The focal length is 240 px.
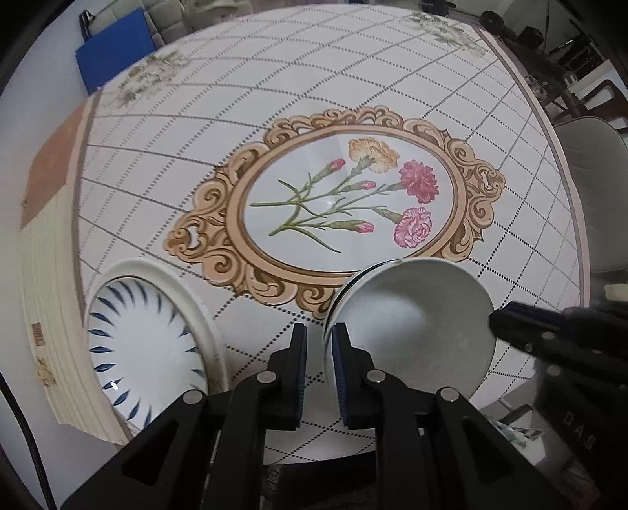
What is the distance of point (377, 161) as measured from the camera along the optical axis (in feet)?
0.73

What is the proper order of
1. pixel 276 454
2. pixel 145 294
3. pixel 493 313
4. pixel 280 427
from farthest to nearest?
pixel 276 454, pixel 145 294, pixel 493 313, pixel 280 427

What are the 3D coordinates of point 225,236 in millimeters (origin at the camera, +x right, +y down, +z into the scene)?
(-89, -30, 224)

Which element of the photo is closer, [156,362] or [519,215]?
[156,362]

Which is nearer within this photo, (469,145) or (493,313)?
(493,313)

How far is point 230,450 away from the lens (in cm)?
4.4

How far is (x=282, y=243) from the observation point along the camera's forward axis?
0.735 feet

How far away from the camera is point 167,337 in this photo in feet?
0.66

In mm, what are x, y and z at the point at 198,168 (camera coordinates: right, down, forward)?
(-128, -107, 225)

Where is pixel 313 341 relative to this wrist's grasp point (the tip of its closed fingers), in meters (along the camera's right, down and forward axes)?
(-0.002, 0.037, 0.093)

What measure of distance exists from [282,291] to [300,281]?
0.02m

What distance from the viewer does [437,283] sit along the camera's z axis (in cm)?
13.9

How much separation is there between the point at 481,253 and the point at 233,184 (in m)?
0.28

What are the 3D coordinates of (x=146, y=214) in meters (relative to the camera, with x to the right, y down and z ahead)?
(-0.198, -0.062, 0.224)

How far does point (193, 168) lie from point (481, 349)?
0.31m

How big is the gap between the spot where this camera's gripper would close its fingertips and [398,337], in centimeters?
7.4

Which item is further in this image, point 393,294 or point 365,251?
point 365,251

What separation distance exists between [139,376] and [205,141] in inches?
11.06

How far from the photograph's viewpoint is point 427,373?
0.505 feet

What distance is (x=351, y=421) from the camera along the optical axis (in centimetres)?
6.4

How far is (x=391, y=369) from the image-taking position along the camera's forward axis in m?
0.17

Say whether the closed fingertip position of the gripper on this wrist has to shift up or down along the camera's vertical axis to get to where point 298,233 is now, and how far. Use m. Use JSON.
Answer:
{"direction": "up", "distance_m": 0.066}

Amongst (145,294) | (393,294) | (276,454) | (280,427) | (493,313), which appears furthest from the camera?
(276,454)

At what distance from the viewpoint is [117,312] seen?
0.20 metres

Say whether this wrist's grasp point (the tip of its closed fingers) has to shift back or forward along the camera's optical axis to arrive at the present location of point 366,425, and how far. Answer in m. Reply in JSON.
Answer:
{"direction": "back", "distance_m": 0.066}

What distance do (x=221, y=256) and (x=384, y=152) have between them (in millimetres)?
198

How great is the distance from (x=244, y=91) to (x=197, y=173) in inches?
4.63
